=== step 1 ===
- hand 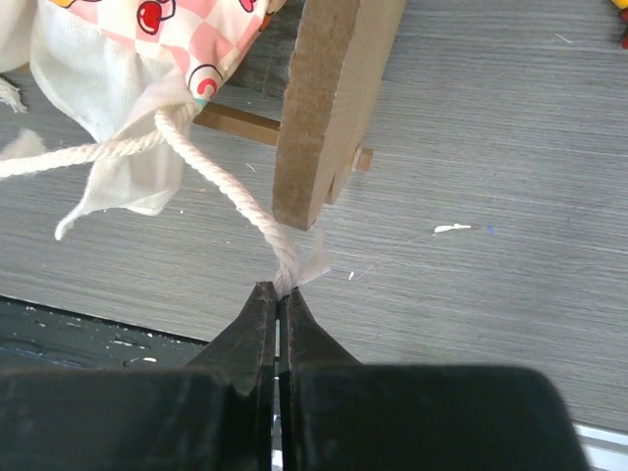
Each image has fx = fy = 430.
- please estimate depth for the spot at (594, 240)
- Approximately 328 mm.
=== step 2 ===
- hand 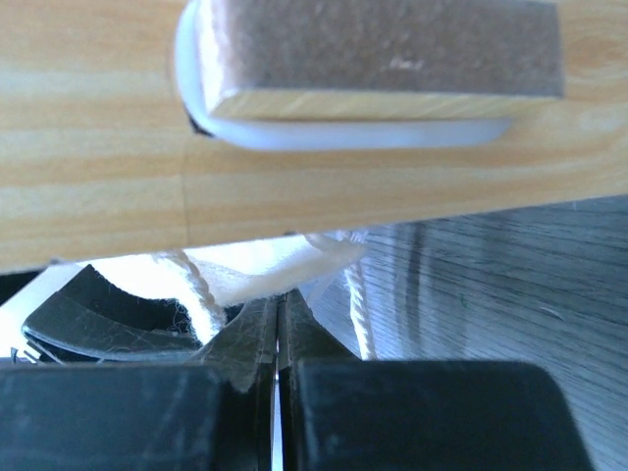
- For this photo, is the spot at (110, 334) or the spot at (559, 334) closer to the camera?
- The spot at (559, 334).
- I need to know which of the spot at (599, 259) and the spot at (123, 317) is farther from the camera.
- The spot at (123, 317).
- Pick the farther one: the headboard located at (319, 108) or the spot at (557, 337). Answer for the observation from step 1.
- The spot at (557, 337).
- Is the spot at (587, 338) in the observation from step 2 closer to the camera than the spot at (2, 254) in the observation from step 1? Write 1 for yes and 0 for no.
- 1
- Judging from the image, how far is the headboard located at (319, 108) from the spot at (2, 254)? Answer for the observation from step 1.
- Approximately 470 mm.
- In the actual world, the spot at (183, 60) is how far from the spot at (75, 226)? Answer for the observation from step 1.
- Approximately 291 mm.
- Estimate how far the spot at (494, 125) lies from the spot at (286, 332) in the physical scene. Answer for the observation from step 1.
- Approximately 275 mm.
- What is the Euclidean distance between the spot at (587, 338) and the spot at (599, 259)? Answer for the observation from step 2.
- Approximately 20 mm.
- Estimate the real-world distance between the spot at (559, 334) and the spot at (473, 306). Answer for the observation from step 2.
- Approximately 28 mm.
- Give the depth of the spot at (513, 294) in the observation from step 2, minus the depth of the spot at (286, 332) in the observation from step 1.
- 24 mm.
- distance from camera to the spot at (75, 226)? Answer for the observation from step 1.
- Approximately 394 mm.
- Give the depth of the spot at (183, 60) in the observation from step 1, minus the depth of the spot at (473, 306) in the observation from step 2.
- 36 mm.
